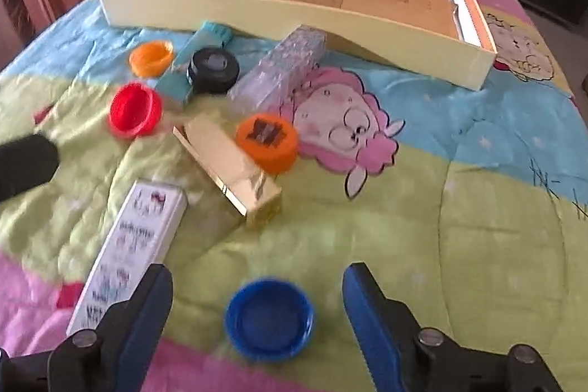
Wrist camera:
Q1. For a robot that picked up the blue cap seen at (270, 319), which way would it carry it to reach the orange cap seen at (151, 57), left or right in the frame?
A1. Left

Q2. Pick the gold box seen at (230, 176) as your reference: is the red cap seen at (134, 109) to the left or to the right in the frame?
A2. Left

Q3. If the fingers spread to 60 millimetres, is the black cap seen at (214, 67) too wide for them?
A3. No

